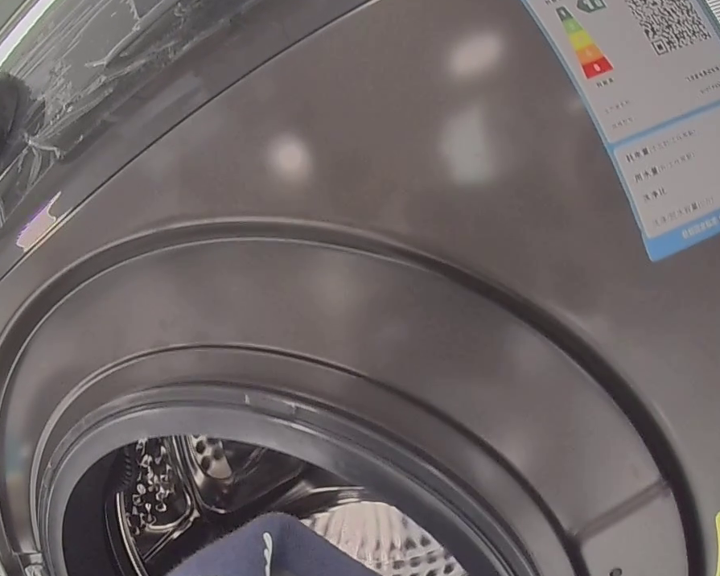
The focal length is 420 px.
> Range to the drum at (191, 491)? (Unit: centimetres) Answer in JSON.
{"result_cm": 51.7}
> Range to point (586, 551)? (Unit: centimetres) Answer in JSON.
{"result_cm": 14.5}
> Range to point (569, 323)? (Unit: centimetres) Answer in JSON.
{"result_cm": 13.7}
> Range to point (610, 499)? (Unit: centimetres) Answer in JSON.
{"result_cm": 14.1}
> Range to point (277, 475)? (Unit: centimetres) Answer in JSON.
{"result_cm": 48.8}
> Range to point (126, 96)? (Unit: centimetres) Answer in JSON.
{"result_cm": 14.9}
